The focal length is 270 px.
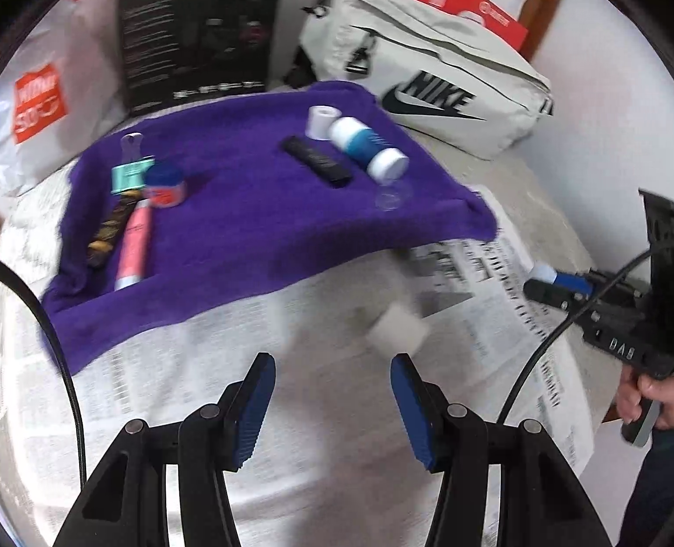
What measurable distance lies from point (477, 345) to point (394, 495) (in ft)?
0.410

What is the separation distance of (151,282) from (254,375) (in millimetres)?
84

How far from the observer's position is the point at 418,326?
15.6cm

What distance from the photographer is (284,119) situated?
26.6 centimetres

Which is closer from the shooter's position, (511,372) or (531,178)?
(511,372)

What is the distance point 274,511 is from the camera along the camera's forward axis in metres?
0.101

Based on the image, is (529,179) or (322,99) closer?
(322,99)

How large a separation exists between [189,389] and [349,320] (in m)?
0.111

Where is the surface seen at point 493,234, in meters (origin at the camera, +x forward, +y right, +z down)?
(0.241, 0.160, -0.042)

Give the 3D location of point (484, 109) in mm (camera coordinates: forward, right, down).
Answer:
(276, 200, -227)

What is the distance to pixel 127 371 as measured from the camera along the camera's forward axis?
12.5cm

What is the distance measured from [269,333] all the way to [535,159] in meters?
0.641

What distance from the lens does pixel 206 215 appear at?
18.7 cm

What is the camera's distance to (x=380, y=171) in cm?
21.9

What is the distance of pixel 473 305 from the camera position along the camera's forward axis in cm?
20.3

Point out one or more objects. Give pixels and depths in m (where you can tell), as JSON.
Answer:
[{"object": "black box", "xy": [197, 39]}, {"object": "pale grey bag", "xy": [429, 70], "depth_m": 0.252}]

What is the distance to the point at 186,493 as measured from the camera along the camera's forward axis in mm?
38

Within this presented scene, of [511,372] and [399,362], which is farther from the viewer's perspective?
[511,372]
